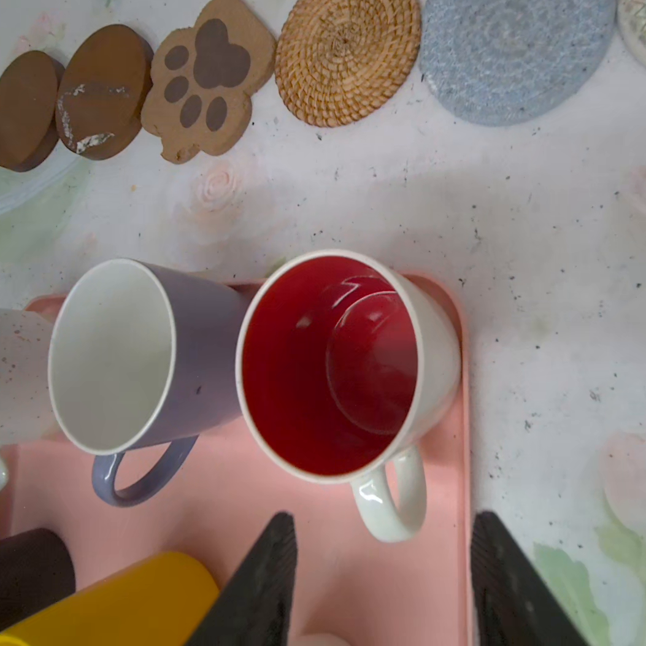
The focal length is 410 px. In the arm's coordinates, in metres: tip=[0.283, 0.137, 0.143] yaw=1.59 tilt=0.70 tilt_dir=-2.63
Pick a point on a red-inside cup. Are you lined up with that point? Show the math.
Red-inside cup: pixel (330, 345)
Spot straight below the gripper: (471, 438)
Error right in the image ≈ -0.078 m
Error up in the image ≈ 0.046 m
Image right, in the arm's axes = (cos(yaw), sin(yaw)) = (cos(1.59), sin(1.59)) = (-0.019, 1.000)
Image up, in the arm's axes = (-sin(yaw), cos(yaw)) = (-1.000, -0.019)
Move = error right × image right + error up × image up = -0.078 × (-0.019, 1.000) + 0.046 × (-1.000, -0.019) = (-0.045, -0.079) m
Target = tip + move = (0.283, 0.137) + (-0.045, -0.079) = (0.238, 0.058) m
Distance to move = √((-0.045)² + (-0.079)²) = 0.091 m
Lined up (within 0.02 m)? 0.091 ≥ 0.02, so no
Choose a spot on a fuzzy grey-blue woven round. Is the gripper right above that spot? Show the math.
Fuzzy grey-blue woven round: pixel (518, 13)
Spot straight below the gripper: (471, 438)
Error right in the image ≈ 0.034 m
Error up in the image ≈ 0.217 m
Image right, in the arm's axes = (cos(yaw), sin(yaw)) = (cos(1.59), sin(1.59)) = (-0.019, 1.000)
Image up, in the arm's axes = (-sin(yaw), cos(yaw)) = (-1.000, -0.019)
Move = error right × image right + error up × image up = 0.034 × (-0.019, 1.000) + 0.217 × (-1.000, -0.019) = (-0.218, 0.030) m
Target = tip + move = (0.283, 0.137) + (-0.218, 0.030) = (0.065, 0.167) m
Distance to move = √((-0.218)² + 0.030²) = 0.220 m
Lined up (within 0.02 m)? 0.220 ≥ 0.02, so no
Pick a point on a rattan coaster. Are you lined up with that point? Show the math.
Rattan coaster: pixel (346, 51)
Spot straight below the gripper: (471, 438)
Error right in the image ≈ -0.074 m
Error up in the image ≈ 0.227 m
Image right, in the arm's axes = (cos(yaw), sin(yaw)) = (cos(1.59), sin(1.59)) = (-0.019, 1.000)
Image up, in the arm's axes = (-sin(yaw), cos(yaw)) = (-1.000, -0.019)
Move = error right × image right + error up × image up = -0.074 × (-0.019, 1.000) + 0.227 × (-1.000, -0.019) = (-0.226, -0.078) m
Target = tip + move = (0.283, 0.137) + (-0.226, -0.078) = (0.057, 0.059) m
Distance to move = √((-0.226)² + (-0.078)²) = 0.239 m
Lined up (within 0.02 m)? 0.239 ≥ 0.02, so no
